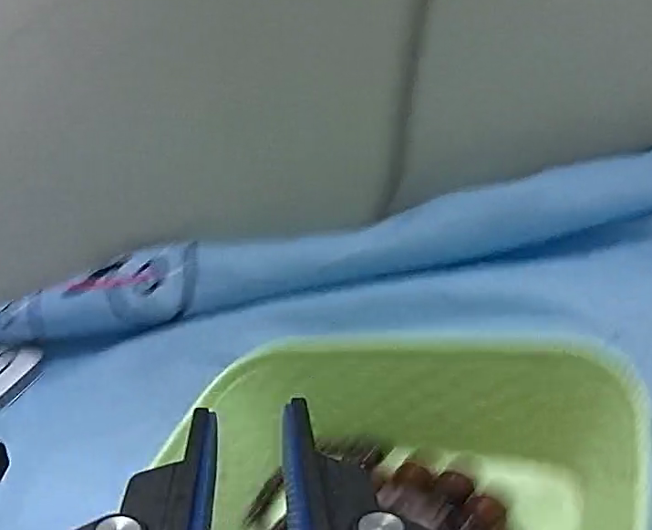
Depth-wise, which is further back, the jewelry at (434, 494) or the tray at (607, 440)? Probably the jewelry.
If I'm looking through this camera, how far away is the surface at (556, 199), in cm? The surface at (556, 199) sits about 27.0 centimetres away.
For this image, determine the depth of the surface at (565, 212). I need it in cm. Close to 26.9 centimetres.
